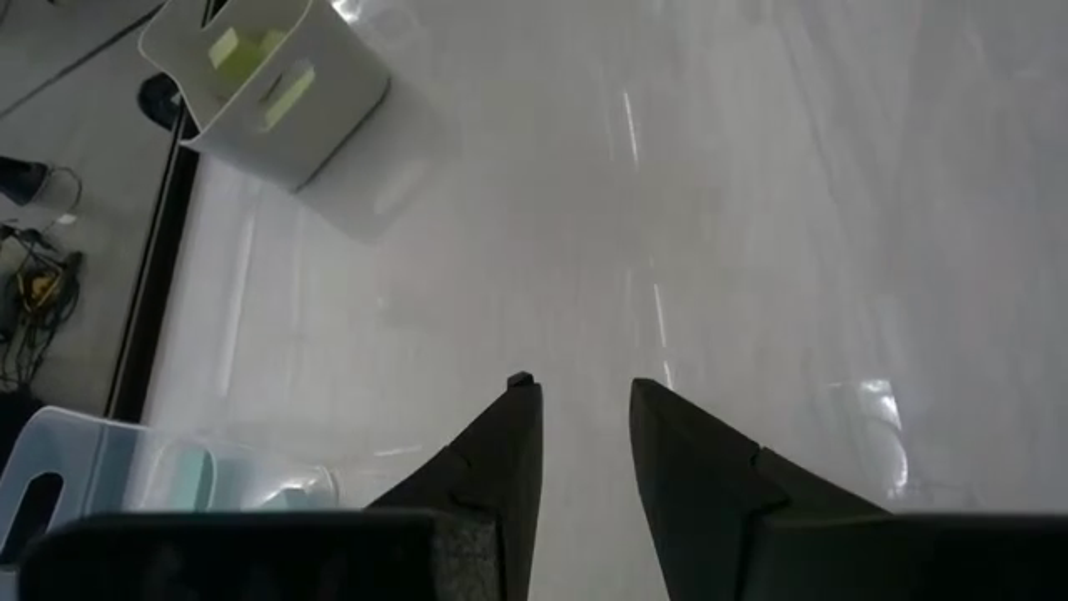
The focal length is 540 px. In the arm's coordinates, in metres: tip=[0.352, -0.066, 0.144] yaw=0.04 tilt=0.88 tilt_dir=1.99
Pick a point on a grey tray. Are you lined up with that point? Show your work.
Grey tray: at (317, 116)
Where the gripper would land if lowered vertically: (700, 481)
Gap right in the picture ≈ -0.222 m
Gap up in the picture ≈ 0.253 m
Picture right, in the arm's axes = (cos(yaw), sin(yaw)) = (cos(0.04), sin(0.04)) = (0.999, 0.040)
Picture up, in the arm's axes = (-sin(yaw), cos(yaw)) = (-0.040, 0.999)
Move = gap right × picture right + gap up × picture up = -0.222 × (0.999, 0.040) + 0.253 × (-0.040, 0.999) = (-0.232, 0.244) m
New position = tip + move = (0.352, -0.066) + (-0.232, 0.244) = (0.120, 0.178) m
Length of the move = √((-0.232)² + 0.244²) = 0.337 m
Lined up (within 0.02 m)? 0.337 ≥ 0.02, so no
